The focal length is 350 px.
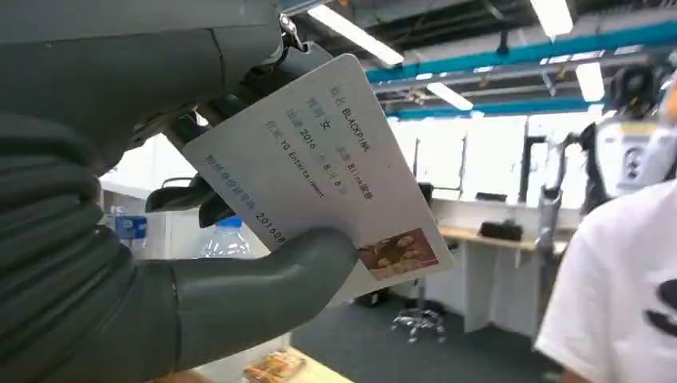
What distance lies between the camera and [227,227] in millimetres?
410

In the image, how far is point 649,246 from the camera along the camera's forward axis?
519 mm

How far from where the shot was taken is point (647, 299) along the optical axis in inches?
20.29

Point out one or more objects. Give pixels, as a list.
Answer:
- card (319,159)

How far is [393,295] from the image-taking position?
3161mm

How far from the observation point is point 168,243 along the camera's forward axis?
416 mm

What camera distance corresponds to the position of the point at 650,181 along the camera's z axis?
4.259 feet

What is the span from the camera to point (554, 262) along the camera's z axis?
1.737 meters

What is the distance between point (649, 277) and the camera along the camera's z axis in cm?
51.4
